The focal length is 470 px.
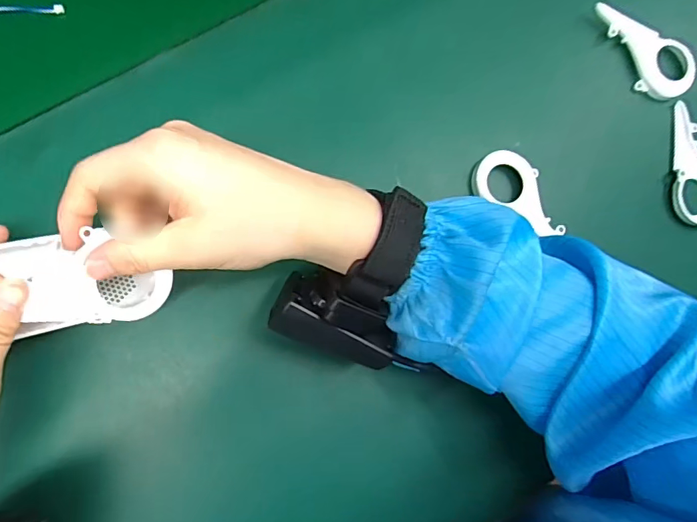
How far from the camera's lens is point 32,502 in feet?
0.802

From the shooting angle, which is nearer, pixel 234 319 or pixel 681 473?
pixel 681 473

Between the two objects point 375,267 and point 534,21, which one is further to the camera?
point 534,21

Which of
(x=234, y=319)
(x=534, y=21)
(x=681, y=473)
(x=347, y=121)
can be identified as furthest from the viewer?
(x=534, y=21)

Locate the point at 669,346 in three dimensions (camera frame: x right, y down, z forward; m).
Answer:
(0.166, 0.047, 0.265)

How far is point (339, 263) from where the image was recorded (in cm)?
23.8

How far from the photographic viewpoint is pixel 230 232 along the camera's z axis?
0.689ft

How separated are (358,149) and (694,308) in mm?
222

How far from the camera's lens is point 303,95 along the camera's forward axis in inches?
13.54

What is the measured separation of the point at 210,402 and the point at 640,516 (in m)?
0.245

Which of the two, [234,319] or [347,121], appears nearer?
[234,319]

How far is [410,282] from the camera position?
0.792ft

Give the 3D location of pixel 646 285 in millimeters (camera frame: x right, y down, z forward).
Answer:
(161, 15, 280)

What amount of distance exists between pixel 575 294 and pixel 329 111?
20.3 centimetres

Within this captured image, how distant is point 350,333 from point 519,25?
28.2 centimetres

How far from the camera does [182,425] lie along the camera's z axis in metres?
0.283

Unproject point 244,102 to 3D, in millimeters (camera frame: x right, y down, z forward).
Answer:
(-73, -109, 328)

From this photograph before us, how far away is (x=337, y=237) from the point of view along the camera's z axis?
227 millimetres

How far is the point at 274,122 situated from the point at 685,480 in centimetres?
30.9

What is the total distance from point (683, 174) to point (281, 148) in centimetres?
30.4

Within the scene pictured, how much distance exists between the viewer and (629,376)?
26.5cm

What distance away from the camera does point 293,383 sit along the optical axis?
1.013ft

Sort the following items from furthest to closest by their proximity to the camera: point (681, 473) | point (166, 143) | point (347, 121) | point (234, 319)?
point (347, 121) > point (234, 319) > point (681, 473) > point (166, 143)
